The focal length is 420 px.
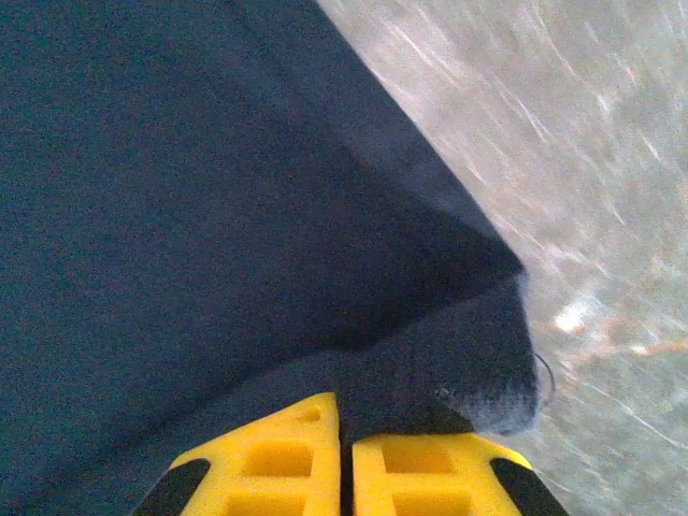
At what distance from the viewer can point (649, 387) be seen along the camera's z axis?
0.481ft

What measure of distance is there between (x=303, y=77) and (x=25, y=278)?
0.139 meters

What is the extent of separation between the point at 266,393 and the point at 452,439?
4.16 inches

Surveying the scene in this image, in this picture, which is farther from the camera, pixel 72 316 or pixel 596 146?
pixel 72 316

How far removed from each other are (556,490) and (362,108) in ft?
0.515

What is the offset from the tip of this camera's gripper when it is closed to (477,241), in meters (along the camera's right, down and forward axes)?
(0.045, -0.040, 0.053)

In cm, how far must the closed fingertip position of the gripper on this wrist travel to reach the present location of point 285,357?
7.4

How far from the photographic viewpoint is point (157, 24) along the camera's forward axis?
0.486 ft

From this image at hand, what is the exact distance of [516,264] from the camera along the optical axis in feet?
0.478

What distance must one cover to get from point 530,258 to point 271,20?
0.121 metres

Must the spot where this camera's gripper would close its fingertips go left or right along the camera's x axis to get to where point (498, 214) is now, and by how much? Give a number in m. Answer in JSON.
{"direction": "right", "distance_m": 0.051}

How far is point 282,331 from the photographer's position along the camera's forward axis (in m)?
0.161

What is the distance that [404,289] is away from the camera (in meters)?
0.152

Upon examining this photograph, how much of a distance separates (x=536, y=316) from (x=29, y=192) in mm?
198

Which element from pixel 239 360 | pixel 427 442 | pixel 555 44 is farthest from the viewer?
pixel 239 360

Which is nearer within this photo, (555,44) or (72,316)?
(555,44)

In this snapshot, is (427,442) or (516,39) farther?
(516,39)

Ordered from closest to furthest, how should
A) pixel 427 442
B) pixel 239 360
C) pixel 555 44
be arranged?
pixel 427 442
pixel 555 44
pixel 239 360

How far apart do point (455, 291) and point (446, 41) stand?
3.33 inches

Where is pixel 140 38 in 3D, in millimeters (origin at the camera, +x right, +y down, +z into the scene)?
(-75, -78, 150)

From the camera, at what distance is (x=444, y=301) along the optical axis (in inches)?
5.95

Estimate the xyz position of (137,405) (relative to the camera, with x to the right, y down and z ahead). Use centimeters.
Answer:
(-8.9, 6.4, 17.5)

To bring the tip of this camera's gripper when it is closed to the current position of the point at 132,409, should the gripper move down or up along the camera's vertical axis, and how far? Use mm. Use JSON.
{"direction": "down", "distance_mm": 30}

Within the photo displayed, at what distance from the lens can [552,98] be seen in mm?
136

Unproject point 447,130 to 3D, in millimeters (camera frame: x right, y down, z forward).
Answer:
(34, -42, 142)

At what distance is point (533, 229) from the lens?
143 mm

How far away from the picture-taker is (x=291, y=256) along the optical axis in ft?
0.509
